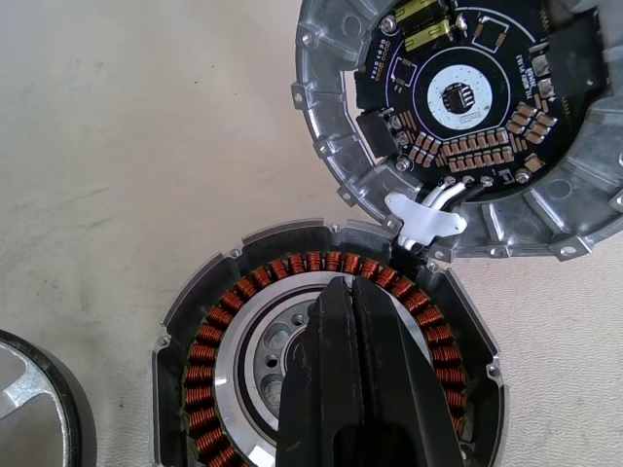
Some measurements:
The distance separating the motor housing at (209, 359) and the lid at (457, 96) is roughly 9.5 cm.
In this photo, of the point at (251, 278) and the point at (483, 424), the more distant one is the point at (251, 278).
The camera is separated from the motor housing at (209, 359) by 10.7 cm.
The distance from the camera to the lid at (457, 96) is 9.1 cm.
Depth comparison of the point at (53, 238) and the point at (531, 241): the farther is the point at (53, 238).
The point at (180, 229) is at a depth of 16.4 cm.
